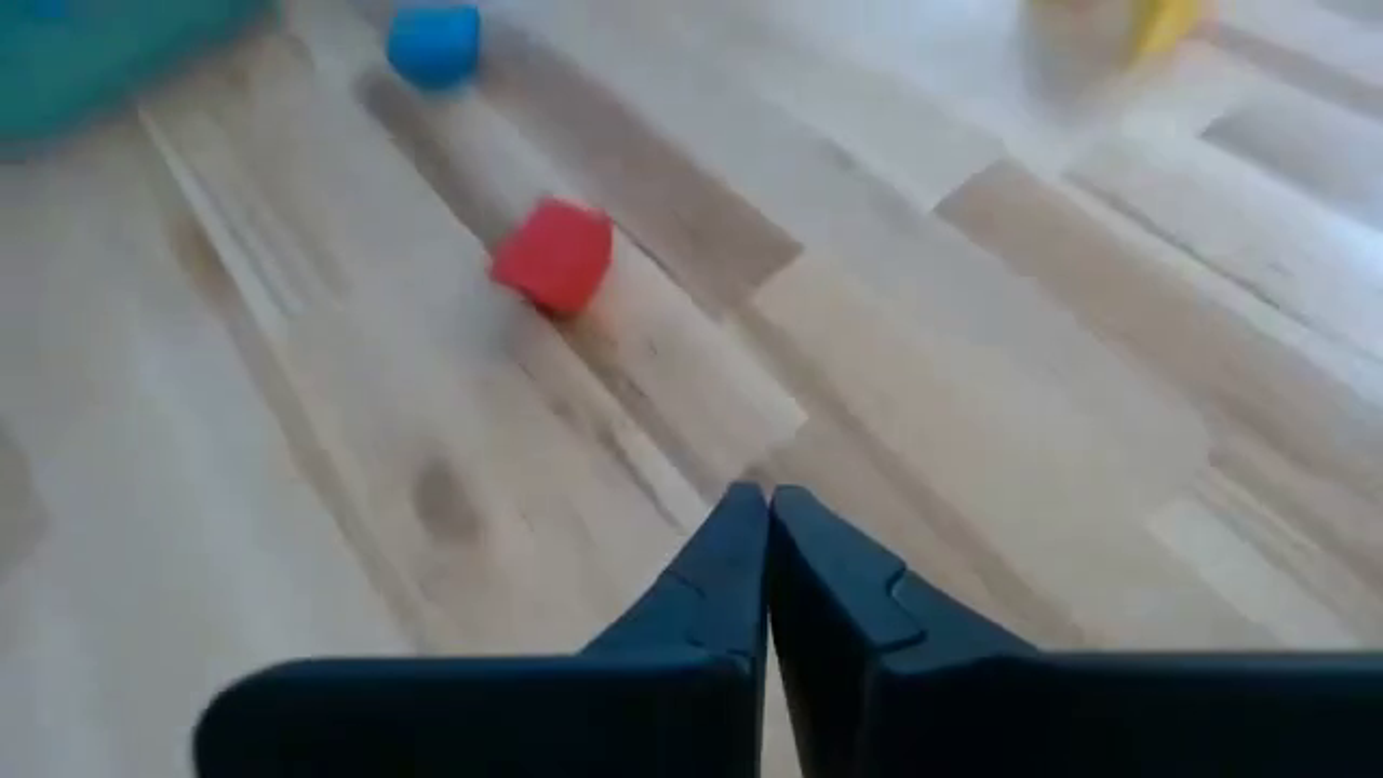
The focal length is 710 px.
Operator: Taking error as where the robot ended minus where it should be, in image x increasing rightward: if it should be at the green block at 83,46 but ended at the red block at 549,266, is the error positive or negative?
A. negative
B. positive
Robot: B
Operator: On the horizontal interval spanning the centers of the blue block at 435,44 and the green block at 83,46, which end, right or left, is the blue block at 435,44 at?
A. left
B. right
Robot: B
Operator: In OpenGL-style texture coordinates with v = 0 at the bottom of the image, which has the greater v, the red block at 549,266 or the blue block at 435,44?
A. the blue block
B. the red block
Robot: A
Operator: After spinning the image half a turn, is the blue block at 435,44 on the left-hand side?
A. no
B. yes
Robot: A
